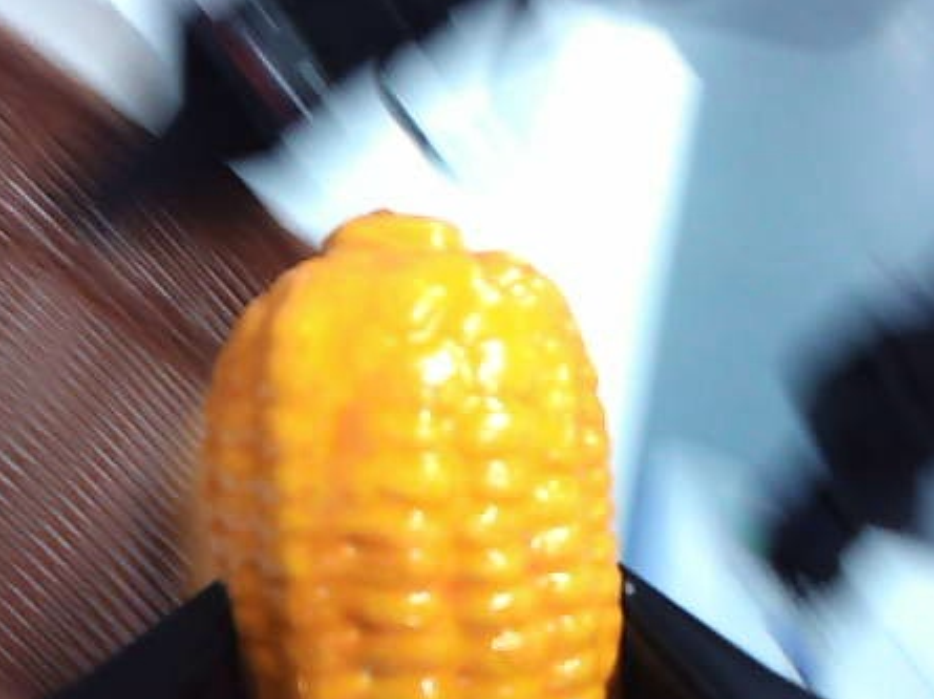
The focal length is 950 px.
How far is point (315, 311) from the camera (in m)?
0.10
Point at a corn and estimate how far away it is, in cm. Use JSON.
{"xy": [406, 511], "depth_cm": 9.2}
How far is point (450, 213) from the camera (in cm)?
57.3
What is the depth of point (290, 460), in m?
0.10
